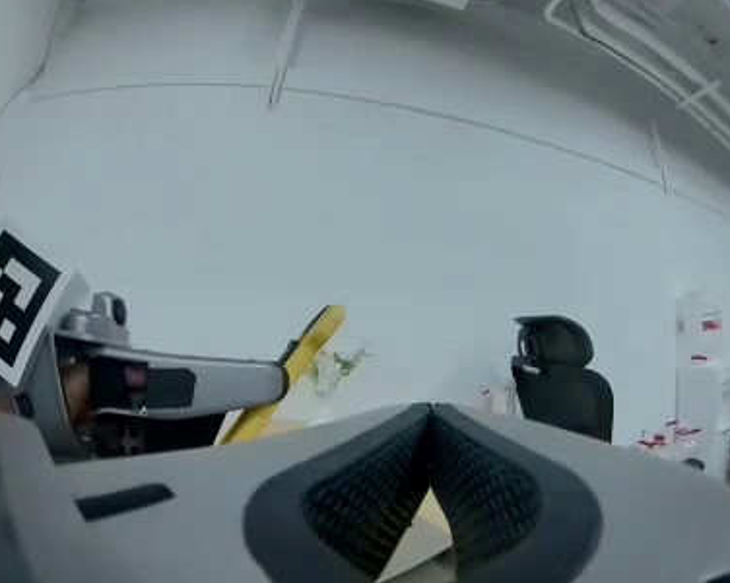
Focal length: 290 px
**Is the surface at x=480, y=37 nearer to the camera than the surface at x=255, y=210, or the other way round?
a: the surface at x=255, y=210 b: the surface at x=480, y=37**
a: the surface at x=255, y=210

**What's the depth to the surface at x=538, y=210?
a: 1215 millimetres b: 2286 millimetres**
a: 1215 millimetres

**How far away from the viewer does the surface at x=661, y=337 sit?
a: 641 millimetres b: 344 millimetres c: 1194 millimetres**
c: 1194 millimetres

